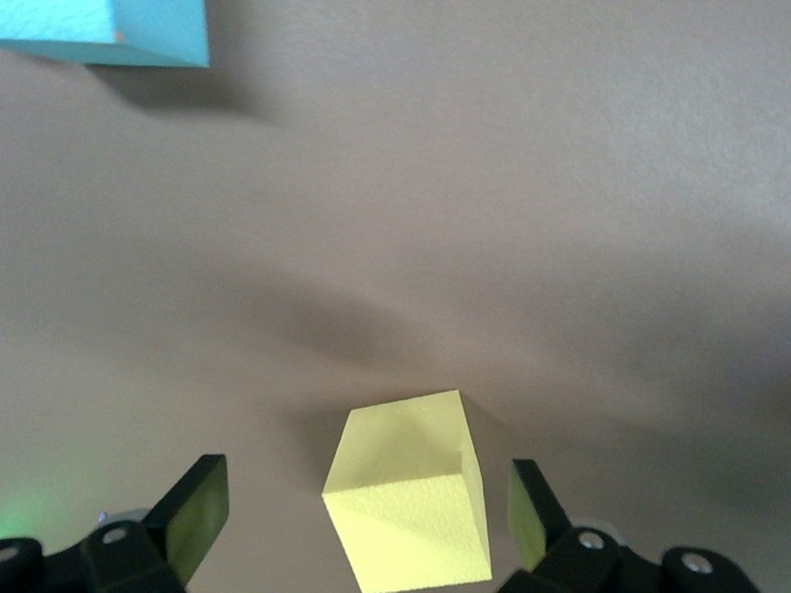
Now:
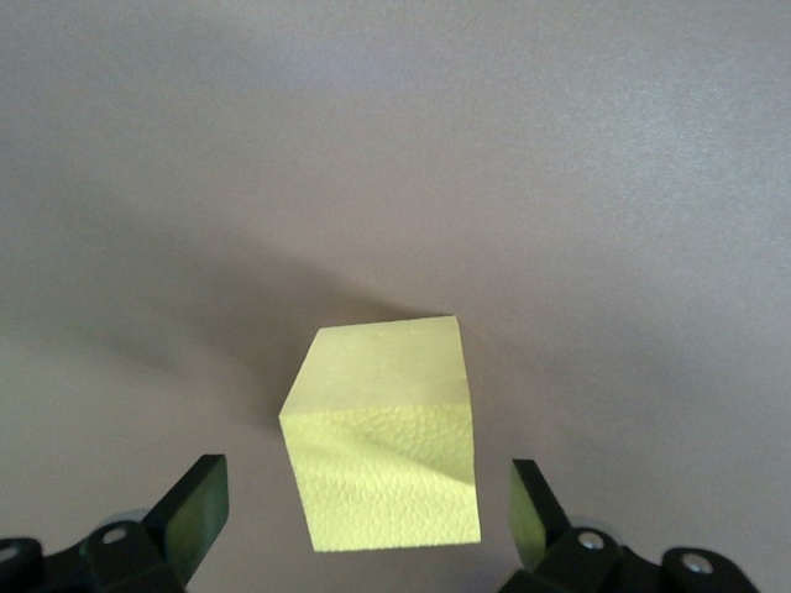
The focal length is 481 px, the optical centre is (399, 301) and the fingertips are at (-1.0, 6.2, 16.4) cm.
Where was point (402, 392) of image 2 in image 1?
[412, 468]
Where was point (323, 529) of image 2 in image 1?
[367, 578]
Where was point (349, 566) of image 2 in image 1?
out of view
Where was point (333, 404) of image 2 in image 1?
[360, 482]
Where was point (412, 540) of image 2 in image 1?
[437, 581]
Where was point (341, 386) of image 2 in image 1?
[367, 465]
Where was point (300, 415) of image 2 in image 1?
[337, 493]
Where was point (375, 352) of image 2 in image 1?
[393, 431]
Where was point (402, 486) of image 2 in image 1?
[422, 541]
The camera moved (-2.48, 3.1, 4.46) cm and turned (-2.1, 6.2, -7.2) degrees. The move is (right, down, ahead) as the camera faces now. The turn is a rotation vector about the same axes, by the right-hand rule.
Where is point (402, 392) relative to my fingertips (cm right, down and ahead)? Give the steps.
In image 1: (412, 468)
Lens distortion: small
With the camera's turn undone = (412, 468) rotated by (2.1, -6.2, 7.2) degrees = (340, 446)
Parallax in x = 340 − 402 = -62 px
Pixels from centre = 340 − 399 = -59 px
Depth = (focal length × move right − pixels from centre × move ahead) ÷ parallax = (481 × (-2.48) − (-59) × 4.46) ÷ (-62) = (-1192.88 − (-263.14)) ÷ (-62) = -929.74 ÷ (-62) = 15.0 cm
Right of the camera = (x − centre x) × depth ÷ focal length = (402 − 399) × 15.0 ÷ 481 = 0.1 cm
Down from the camera = (y − centre y) × depth ÷ focal length = (392 − 301) × 15.0 ÷ 481 = 2.8 cm
From the fingertips = (right, down, depth) − fingertips = (0.1, 2.8, 15.0) − (-1.0, 6.2, 16.4) = (1.1, -3.4, -1.4) cm
Is that point where the fingertips would close? no
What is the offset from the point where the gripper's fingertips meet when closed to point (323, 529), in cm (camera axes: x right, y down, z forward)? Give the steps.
In image 1: (367, 578)
Lens distortion: small
With the camera's turn undone = (367, 578) rotated by (2.1, -6.2, 7.2) degrees = (282, 550)
Parallax in x = 282 − 323 = -41 px
Pixels from centre = 282 − 399 = -117 px
Depth = (focal length × move right − pixels from centre × move ahead) ÷ parallax = (481 × (-2.48) − (-117) × 4.46) ÷ (-41) = (-1192.88 − (-521.82)) ÷ (-41) = -671.06 ÷ (-41) = 16.4 cm
Right of the camera = (x − centre x) × depth ÷ focal length = (323 − 399) × 16.4 ÷ 481 = -2.6 cm
Down from the camera = (y − centre y) × depth ÷ focal length = (529 − 301) × 16.4 ÷ 481 = 7.8 cm
From the fingertips = (right, down, depth) − fingertips = (-2.6, 7.8, 16.4) − (-1.0, 6.2, 16.4) = (-1.6, 1.6, 0.0) cm
Is that point where the fingertips would close? maybe
